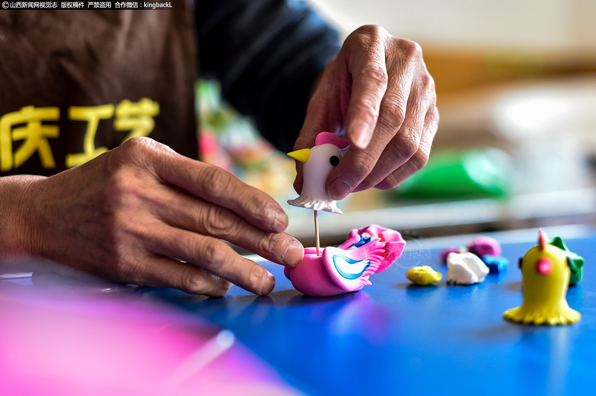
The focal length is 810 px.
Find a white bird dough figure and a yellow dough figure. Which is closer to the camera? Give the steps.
White bird dough figure: pixel (319, 171), depth ≈ 46.7 cm
Yellow dough figure: pixel (545, 287), depth ≈ 41.1 cm
Depths: 41.1 < 46.7
Answer: yellow dough figure
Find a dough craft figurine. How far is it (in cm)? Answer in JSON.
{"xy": [346, 262], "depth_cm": 47.0}
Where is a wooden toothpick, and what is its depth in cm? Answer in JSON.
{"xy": [317, 231], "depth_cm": 48.4}
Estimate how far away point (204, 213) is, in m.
0.446
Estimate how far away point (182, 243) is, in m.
0.438
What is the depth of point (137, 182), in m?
0.439
